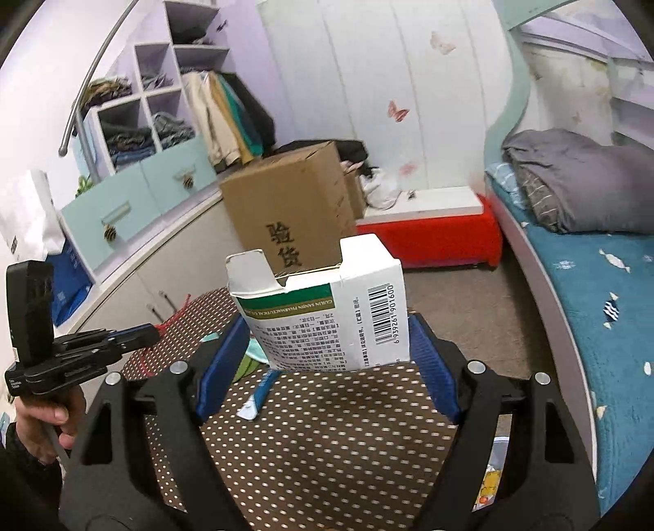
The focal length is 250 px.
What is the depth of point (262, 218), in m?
1.02
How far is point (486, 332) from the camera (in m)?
0.94
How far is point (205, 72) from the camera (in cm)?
94.5
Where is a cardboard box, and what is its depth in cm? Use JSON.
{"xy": [287, 203], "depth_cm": 94.8}
